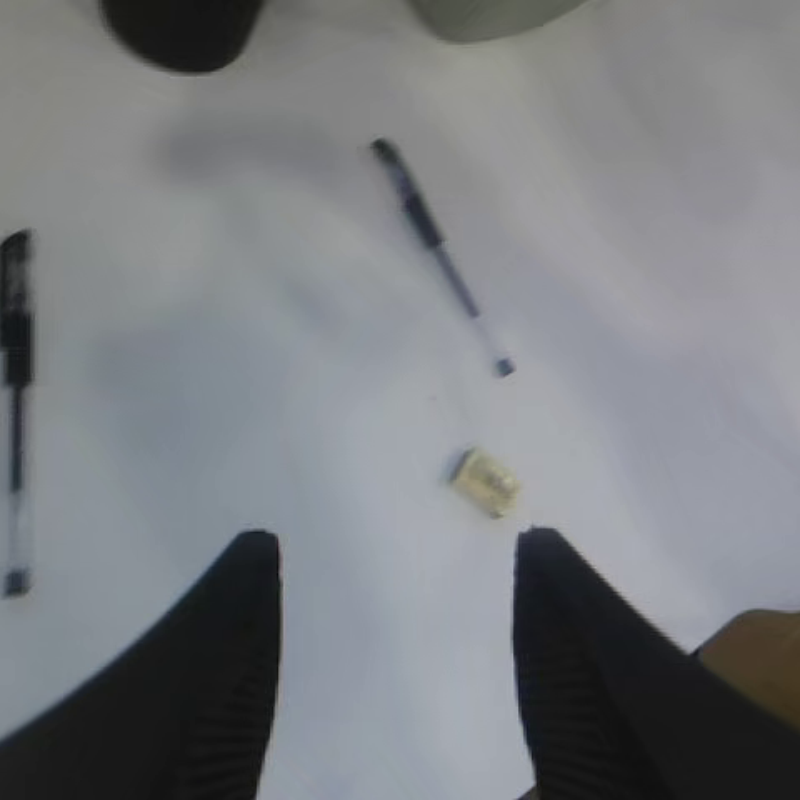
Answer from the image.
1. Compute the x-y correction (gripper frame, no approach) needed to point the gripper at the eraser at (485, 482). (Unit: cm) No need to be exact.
5 centimetres to the right and 13 centimetres down.
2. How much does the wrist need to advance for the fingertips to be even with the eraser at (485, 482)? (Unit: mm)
275 millimetres.
